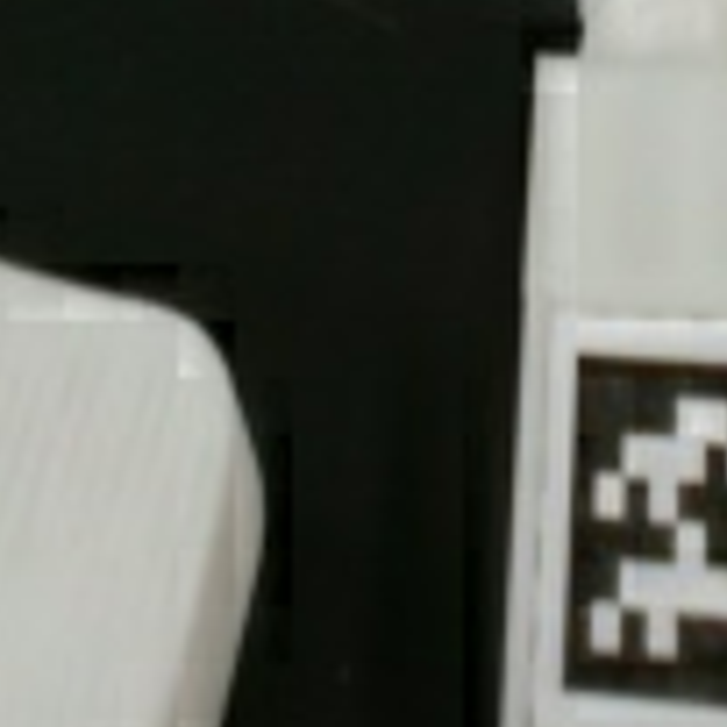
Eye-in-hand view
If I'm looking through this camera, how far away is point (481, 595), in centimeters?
13.3 cm
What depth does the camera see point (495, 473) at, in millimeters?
138 mm
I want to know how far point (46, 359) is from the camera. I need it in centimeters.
12.9 cm
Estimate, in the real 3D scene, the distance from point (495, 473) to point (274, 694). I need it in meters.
0.030 m
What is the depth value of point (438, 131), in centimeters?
15.6 cm
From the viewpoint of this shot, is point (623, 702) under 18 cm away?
yes
